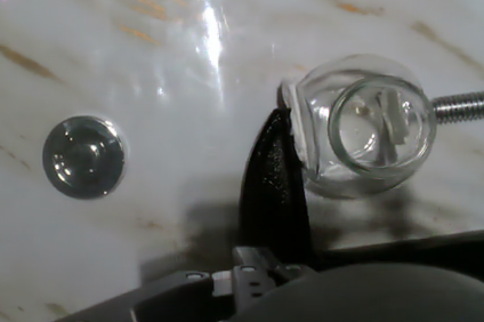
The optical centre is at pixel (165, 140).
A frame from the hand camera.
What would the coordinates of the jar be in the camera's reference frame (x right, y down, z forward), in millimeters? (130, -8, 329)
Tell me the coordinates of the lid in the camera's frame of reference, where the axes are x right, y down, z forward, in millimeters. (-54, 11, 341)
